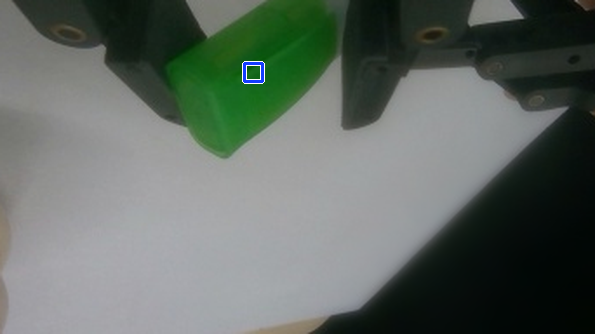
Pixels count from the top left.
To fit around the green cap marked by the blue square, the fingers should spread 0.023 m.
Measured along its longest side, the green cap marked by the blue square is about 0.043 m.
